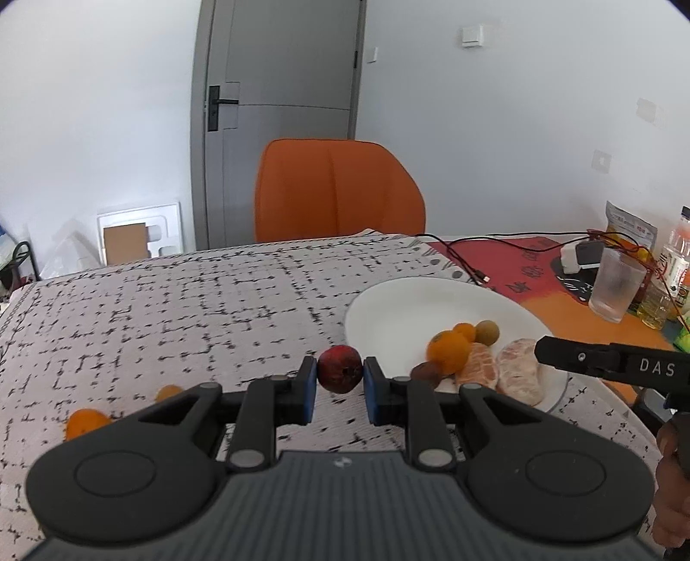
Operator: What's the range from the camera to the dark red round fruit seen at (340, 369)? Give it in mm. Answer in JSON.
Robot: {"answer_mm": 135}
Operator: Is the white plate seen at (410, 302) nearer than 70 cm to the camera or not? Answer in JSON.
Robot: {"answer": true}
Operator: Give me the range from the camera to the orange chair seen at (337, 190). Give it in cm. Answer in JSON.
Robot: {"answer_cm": 80.1}
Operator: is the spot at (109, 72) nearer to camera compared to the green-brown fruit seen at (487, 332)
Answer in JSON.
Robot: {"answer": false}
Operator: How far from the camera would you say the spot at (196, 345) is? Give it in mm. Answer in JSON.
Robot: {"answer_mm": 268}
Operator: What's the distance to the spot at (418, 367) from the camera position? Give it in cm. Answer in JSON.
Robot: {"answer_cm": 24.1}
